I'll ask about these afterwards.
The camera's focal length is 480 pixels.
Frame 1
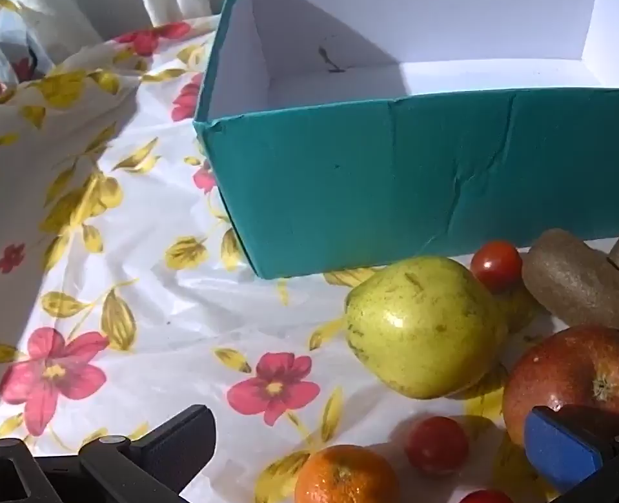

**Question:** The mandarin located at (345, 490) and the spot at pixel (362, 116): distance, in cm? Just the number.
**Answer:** 14

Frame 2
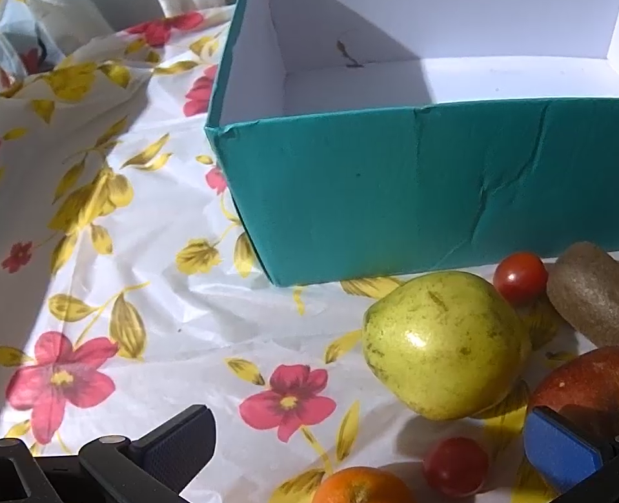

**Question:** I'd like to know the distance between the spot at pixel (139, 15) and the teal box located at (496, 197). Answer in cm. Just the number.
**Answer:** 46

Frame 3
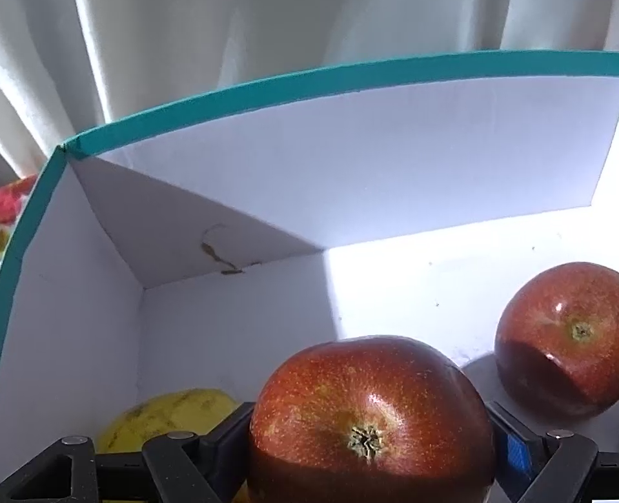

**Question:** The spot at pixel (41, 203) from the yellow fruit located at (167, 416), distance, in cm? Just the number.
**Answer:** 10

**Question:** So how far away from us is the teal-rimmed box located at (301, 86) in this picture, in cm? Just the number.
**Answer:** 20

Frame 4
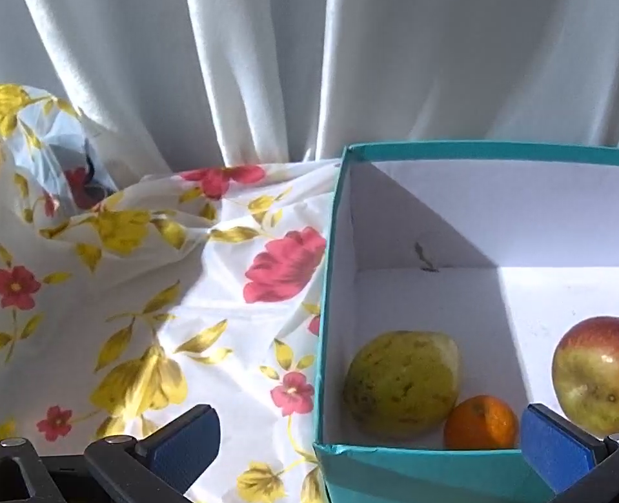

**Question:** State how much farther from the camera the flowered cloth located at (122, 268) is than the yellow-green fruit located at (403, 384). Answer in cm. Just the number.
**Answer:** 16

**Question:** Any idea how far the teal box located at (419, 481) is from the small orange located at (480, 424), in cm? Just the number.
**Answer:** 8

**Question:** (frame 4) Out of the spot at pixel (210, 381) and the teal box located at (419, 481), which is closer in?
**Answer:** teal box located at (419, 481)

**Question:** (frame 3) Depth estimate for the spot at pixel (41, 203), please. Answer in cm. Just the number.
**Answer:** 18

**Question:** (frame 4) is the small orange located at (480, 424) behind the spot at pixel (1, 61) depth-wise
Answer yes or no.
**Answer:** no

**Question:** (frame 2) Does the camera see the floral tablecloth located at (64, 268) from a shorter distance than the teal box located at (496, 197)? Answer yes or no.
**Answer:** no

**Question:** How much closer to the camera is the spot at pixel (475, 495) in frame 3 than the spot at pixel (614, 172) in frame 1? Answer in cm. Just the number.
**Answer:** 10

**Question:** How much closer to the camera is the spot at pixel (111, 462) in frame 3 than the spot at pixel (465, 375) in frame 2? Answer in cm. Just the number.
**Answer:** 8

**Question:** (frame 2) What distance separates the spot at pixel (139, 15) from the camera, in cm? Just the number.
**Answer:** 48

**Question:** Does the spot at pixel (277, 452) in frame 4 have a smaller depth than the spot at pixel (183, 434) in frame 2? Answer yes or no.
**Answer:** no

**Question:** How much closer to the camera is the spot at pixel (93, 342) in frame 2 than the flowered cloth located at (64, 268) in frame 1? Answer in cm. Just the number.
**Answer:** 4

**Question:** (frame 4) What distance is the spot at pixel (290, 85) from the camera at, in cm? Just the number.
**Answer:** 44

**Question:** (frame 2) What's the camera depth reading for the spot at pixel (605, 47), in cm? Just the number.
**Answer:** 33

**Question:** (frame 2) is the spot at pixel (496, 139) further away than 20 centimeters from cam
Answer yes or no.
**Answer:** no

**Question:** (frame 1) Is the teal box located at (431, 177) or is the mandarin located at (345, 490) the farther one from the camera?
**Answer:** teal box

